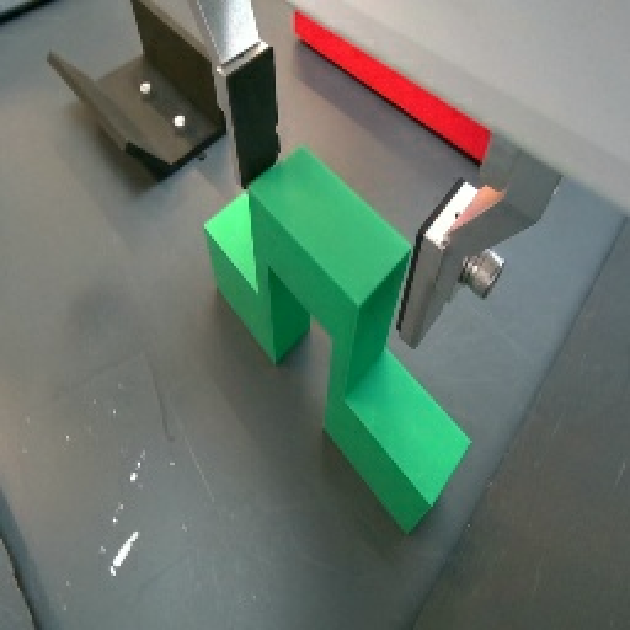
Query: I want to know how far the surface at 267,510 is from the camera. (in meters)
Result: Roughly 0.198 metres
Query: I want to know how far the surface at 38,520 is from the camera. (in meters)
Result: Roughly 0.195 metres
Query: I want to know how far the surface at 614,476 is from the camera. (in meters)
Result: Roughly 0.162 metres
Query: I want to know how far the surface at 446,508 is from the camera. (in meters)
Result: Roughly 0.200 metres
